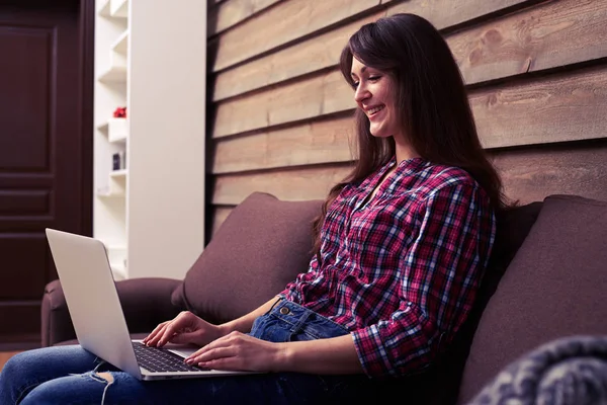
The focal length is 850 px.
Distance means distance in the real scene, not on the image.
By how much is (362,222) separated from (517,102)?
1.85 feet

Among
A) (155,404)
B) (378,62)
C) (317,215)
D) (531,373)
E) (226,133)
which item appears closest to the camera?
(531,373)

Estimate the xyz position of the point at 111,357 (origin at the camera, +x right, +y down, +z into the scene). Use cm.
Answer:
(-36, 29, 161)

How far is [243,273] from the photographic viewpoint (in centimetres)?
251

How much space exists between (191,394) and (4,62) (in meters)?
4.34

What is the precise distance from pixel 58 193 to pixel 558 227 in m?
4.37

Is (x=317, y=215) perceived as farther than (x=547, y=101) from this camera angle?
Yes

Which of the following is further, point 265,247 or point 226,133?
point 226,133

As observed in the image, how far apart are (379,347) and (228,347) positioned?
0.89ft

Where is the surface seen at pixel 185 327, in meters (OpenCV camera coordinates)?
(-0.26, 0.27, 1.84)

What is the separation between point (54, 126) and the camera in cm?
534

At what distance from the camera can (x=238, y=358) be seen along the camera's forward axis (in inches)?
58.9

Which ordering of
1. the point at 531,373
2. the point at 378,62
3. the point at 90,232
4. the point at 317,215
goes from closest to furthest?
the point at 531,373
the point at 378,62
the point at 317,215
the point at 90,232

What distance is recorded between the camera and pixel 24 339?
523 centimetres

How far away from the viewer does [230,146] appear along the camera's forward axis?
12.7 feet

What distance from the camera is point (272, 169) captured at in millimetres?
3461

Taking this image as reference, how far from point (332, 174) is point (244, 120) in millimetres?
893

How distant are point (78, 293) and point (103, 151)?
11.2 feet

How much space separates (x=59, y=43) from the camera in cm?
535

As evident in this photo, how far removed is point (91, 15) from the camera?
5020mm

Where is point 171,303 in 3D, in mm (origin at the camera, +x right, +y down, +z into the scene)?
(-444, 339, 2848)

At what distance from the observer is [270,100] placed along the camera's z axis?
3451mm

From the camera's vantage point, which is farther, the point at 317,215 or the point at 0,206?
the point at 0,206
